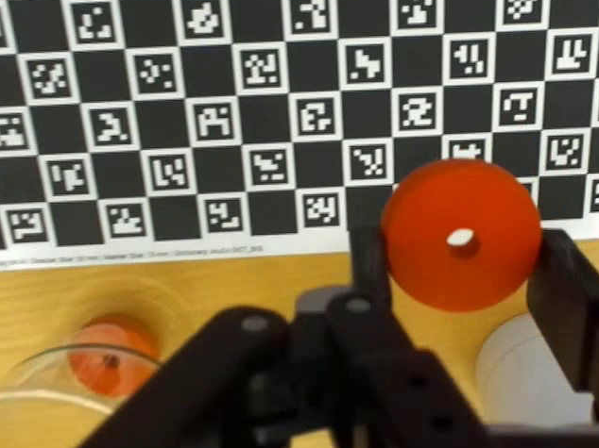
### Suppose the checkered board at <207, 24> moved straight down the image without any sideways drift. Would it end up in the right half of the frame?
no

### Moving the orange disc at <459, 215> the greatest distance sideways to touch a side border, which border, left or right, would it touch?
left

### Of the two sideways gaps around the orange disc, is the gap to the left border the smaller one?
no

